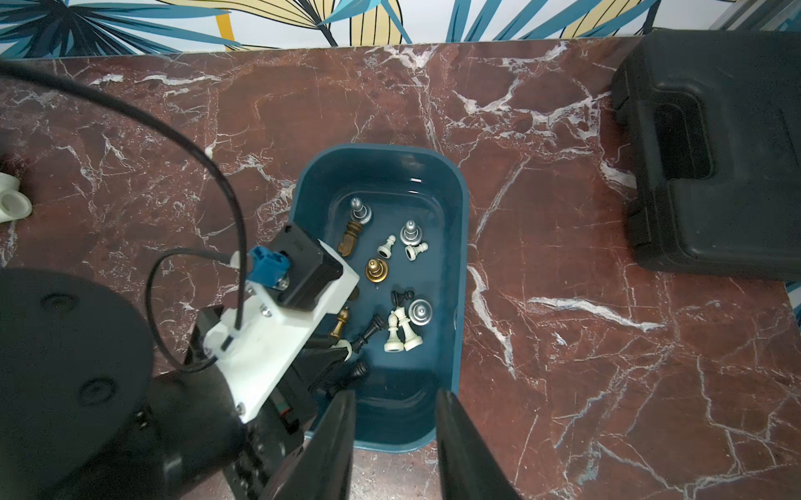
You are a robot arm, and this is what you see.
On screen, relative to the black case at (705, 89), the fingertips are lower.
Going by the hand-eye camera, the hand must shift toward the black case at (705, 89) up.
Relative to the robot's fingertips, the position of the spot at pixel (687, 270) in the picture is higher.
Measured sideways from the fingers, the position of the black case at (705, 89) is 11.8 inches to the right.
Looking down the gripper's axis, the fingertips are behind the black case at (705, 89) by 9.6 inches.
